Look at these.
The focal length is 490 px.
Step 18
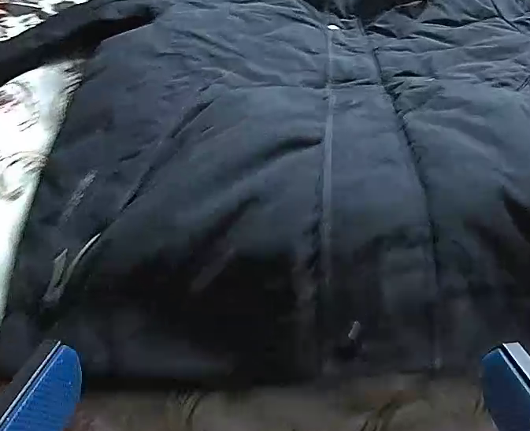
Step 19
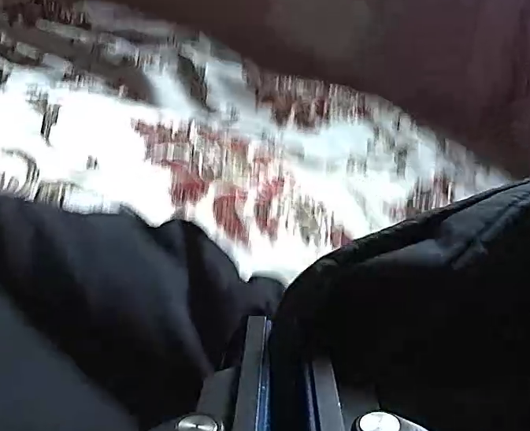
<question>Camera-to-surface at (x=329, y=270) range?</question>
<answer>11.3 centimetres.</answer>
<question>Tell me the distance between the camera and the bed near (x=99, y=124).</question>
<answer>34.4 centimetres.</answer>
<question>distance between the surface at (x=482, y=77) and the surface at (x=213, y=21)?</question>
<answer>55.1 centimetres.</answer>
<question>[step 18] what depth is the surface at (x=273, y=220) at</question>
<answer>26.5 centimetres.</answer>
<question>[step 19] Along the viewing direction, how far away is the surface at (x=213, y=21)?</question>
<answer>95.0 centimetres.</answer>
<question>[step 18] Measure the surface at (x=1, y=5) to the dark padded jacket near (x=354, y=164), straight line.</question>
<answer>108.3 centimetres.</answer>
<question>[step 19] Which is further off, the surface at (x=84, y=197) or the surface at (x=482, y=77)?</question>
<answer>The surface at (x=482, y=77).</answer>
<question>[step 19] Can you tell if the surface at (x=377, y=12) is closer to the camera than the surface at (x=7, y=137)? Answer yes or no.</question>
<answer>No.</answer>
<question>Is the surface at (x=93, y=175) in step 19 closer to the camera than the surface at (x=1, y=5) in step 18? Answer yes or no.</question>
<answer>Yes.</answer>
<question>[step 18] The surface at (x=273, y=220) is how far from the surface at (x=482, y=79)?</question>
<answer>31.9 centimetres.</answer>
